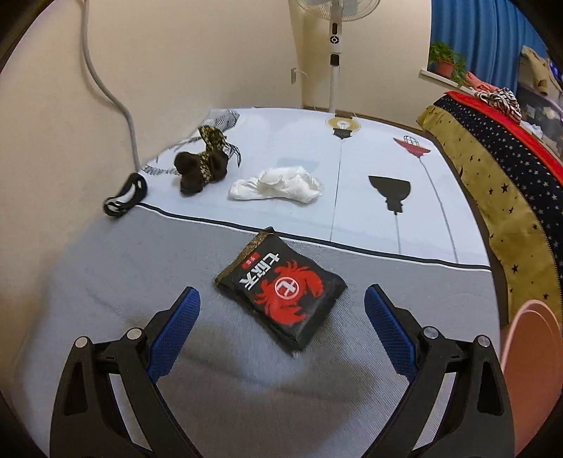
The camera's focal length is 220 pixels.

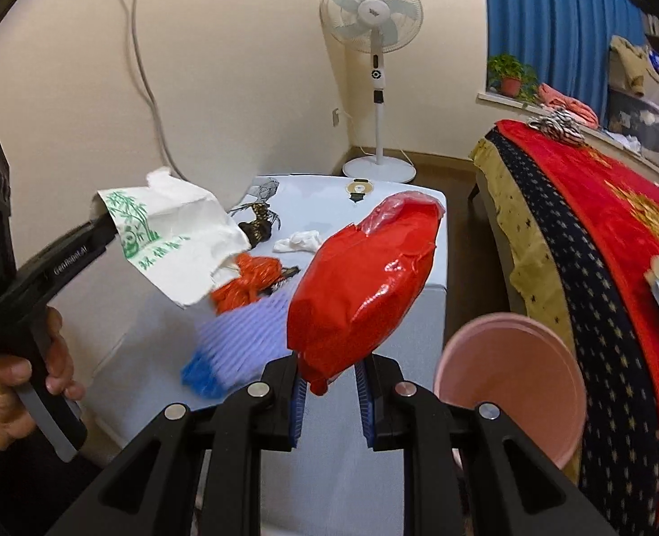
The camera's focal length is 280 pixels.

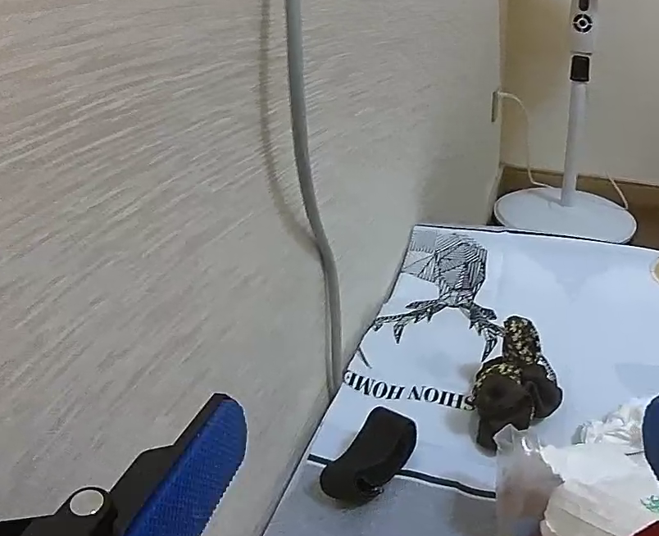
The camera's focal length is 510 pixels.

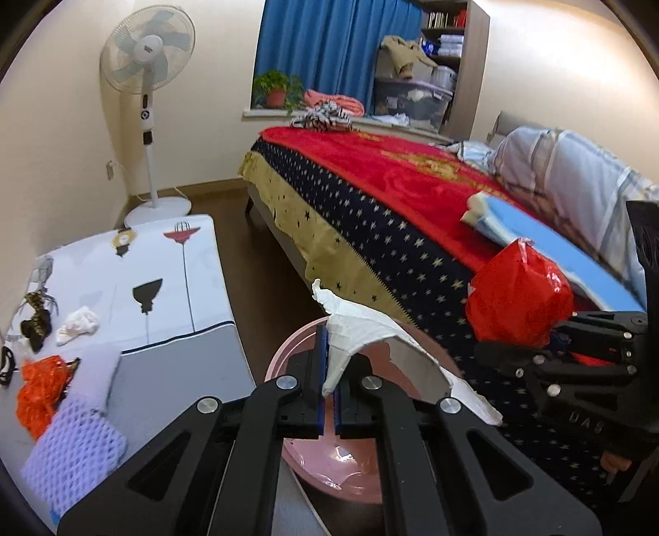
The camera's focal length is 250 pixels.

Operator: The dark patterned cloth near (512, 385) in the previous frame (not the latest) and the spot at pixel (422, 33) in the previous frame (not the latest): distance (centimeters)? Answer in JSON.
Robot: {"answer_cm": 36.4}
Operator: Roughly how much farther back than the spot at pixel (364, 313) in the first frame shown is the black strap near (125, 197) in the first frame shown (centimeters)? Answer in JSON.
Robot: {"answer_cm": 7.0}
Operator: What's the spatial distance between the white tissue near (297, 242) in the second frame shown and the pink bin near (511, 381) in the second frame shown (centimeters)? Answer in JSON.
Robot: {"answer_cm": 45.9}
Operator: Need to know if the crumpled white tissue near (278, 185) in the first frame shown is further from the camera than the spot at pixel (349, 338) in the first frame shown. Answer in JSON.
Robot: {"answer": true}
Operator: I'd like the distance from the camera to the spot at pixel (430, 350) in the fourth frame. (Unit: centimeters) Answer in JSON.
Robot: {"answer_cm": 32.0}
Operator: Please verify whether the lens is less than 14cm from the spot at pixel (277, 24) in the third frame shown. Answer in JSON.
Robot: {"answer": false}
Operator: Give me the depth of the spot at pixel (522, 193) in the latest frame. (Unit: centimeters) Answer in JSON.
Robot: {"answer_cm": 59.1}
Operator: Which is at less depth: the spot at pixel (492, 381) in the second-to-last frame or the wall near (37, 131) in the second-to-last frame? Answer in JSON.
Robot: {"answer": "wall near (37, 131) in the second-to-last frame"}
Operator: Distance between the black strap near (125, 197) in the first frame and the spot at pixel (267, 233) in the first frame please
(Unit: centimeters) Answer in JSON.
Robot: {"answer_cm": 18.3}
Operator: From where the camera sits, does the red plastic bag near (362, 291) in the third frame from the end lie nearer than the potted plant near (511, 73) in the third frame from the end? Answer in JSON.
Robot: {"answer": true}
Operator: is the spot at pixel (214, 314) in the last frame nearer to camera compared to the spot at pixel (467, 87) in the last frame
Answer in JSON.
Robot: {"answer": true}
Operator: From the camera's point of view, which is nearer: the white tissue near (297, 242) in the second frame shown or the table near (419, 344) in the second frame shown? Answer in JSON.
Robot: {"answer": "table"}
